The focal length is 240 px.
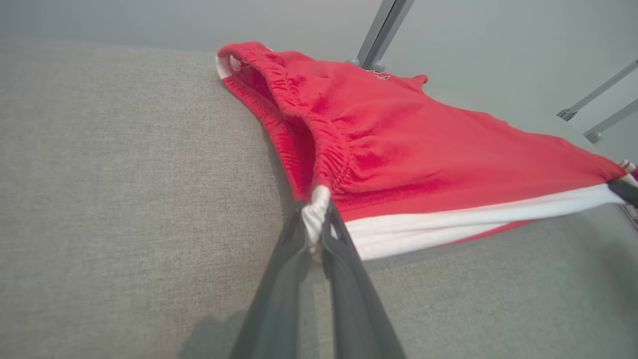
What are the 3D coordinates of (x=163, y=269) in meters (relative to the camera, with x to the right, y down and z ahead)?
(-0.075, 0.039, 0.118)

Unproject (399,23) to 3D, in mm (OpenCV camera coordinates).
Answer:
(178, -367, 534)

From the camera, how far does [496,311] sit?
163mm

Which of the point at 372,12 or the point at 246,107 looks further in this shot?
the point at 372,12

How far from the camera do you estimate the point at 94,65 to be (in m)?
0.177

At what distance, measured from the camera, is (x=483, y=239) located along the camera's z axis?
0.194m

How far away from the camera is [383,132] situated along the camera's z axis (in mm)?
193

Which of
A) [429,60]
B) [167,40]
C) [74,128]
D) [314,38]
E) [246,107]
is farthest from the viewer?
[429,60]

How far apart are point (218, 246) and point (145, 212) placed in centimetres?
4.3

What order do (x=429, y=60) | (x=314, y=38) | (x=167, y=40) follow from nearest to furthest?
(x=167, y=40) < (x=314, y=38) < (x=429, y=60)

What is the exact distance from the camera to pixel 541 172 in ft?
0.712

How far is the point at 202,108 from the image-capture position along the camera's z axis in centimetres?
18.1

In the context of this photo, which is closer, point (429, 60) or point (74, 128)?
point (74, 128)

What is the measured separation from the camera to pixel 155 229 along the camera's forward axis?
0.127m

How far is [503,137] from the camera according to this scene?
262 mm

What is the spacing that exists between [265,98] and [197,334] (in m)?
0.161

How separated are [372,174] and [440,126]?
0.407 ft

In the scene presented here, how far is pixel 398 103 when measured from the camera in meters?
0.213

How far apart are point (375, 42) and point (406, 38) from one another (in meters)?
0.075

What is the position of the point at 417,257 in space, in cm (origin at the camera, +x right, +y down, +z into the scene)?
(6.6, 4.5, 16.5)

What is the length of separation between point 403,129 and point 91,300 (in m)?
0.222

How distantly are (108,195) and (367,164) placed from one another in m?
0.150

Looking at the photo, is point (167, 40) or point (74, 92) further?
point (167, 40)
